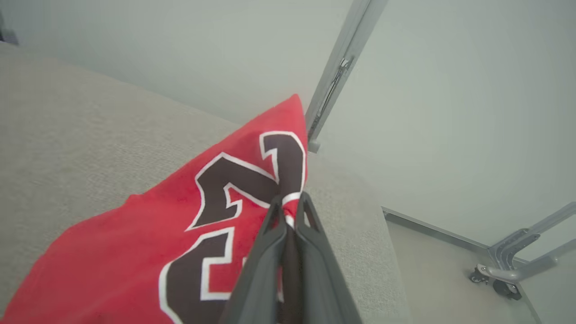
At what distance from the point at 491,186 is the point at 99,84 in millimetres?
1063

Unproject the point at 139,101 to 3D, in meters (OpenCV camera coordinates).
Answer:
(-0.244, -0.130, 0.361)

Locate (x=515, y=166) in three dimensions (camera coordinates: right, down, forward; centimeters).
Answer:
(70.1, -4.4, 65.8)

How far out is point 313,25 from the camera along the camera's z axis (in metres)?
0.528

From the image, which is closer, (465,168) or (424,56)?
(424,56)

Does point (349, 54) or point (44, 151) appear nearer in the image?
point (44, 151)

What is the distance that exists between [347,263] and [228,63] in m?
0.569

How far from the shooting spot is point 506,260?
89.2 centimetres

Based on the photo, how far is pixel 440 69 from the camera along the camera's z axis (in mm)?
539

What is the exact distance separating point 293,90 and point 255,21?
0.612ft

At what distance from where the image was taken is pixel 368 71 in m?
0.572

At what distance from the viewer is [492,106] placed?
568 mm

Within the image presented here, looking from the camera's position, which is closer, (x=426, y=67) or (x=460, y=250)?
(x=426, y=67)

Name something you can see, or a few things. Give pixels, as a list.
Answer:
- red cloth (135,234)

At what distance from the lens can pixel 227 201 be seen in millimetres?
130

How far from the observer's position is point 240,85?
647 mm

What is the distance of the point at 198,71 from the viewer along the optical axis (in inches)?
23.46

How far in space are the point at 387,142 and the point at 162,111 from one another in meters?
0.607
